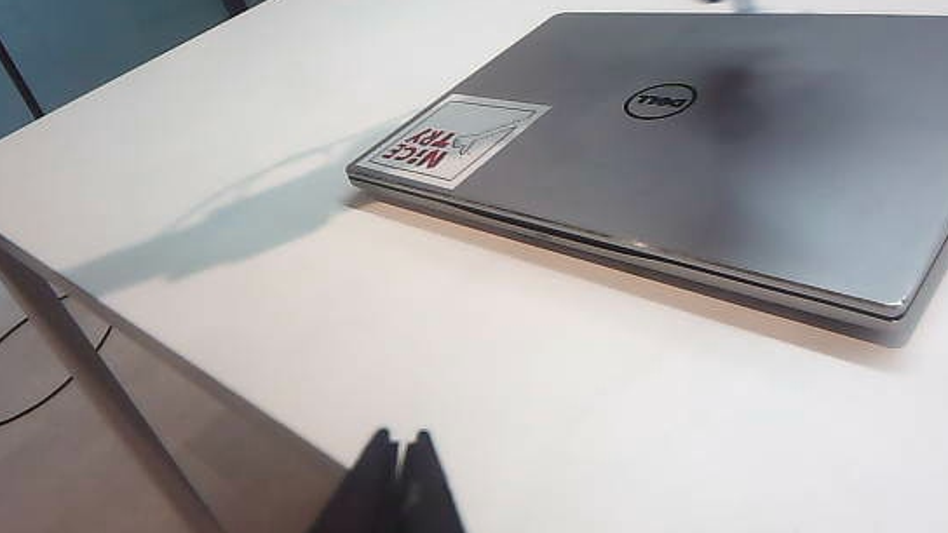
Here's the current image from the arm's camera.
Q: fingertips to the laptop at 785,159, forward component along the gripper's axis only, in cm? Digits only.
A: 24.8
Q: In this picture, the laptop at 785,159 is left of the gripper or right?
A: right
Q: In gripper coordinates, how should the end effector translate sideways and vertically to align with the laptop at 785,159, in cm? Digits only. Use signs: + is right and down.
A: [14.3, 10.8]
